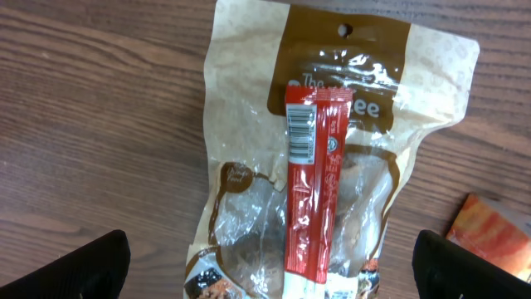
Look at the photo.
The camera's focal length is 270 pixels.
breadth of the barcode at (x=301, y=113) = 1.4 cm
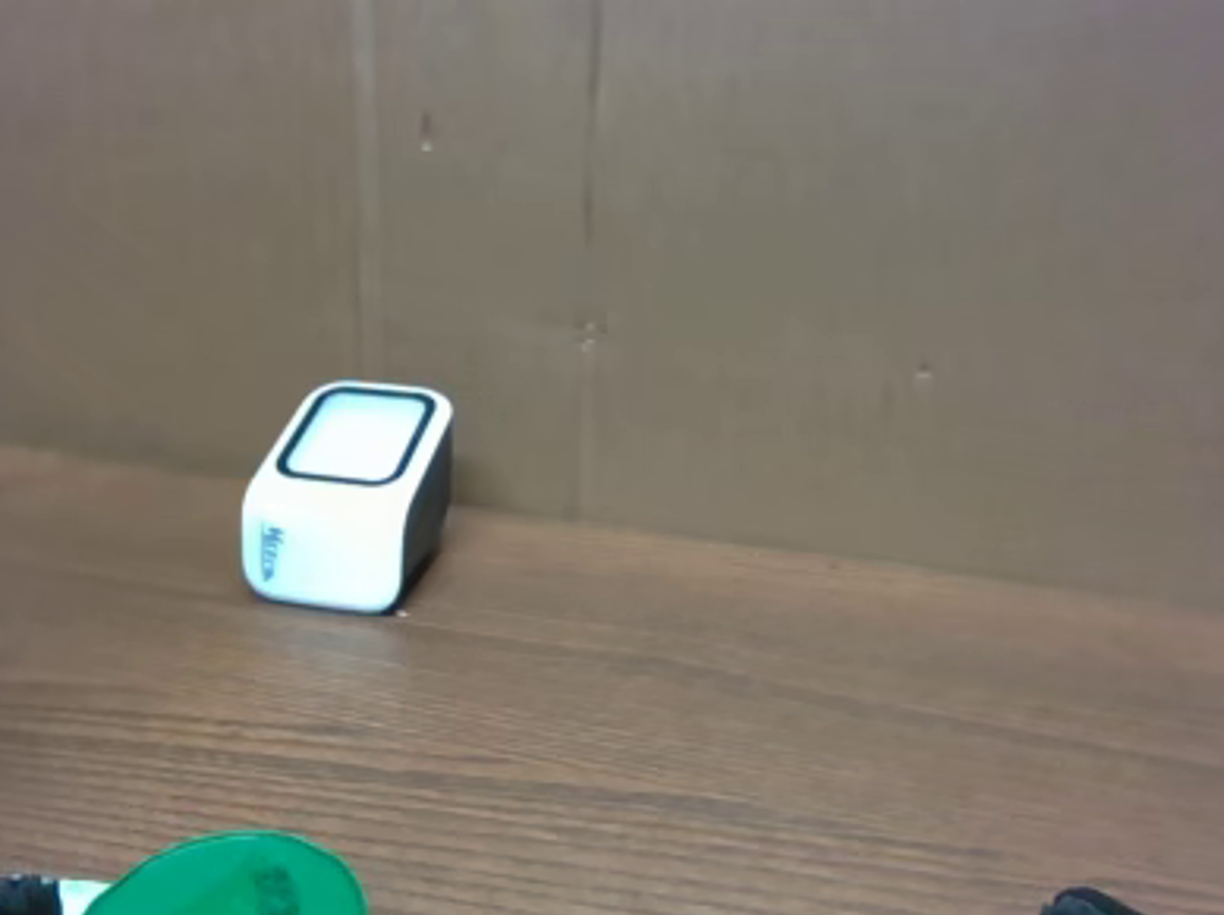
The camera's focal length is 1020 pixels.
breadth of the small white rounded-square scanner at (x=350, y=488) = 10.5 cm
